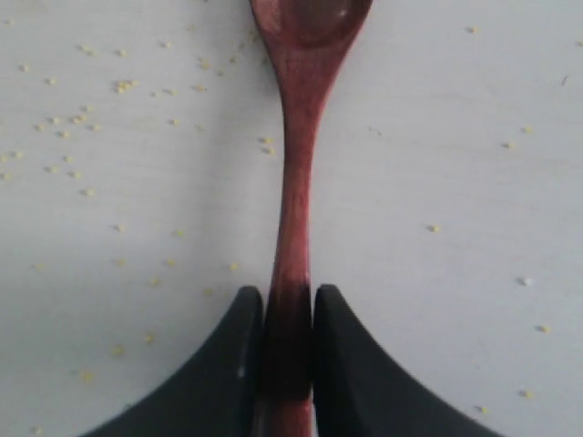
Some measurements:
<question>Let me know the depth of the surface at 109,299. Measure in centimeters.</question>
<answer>Around 13.1 centimeters</answer>
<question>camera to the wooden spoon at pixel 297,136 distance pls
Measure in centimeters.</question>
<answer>Around 11.2 centimeters</answer>
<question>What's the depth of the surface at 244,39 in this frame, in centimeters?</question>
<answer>Around 14.6 centimeters</answer>
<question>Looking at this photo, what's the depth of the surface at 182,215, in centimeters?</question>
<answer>Around 13.6 centimeters</answer>
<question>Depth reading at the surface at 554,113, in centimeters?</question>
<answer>Around 14.7 centimeters</answer>
